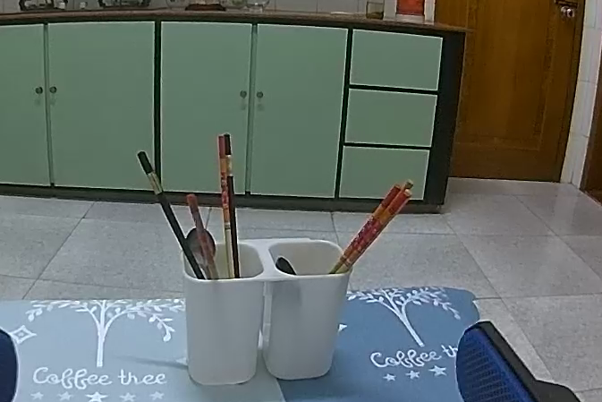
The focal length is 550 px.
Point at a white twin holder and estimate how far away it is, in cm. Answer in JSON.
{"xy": [228, 311], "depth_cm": 46.3}
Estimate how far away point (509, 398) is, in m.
0.087
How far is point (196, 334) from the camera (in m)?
0.478
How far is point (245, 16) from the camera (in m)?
2.004
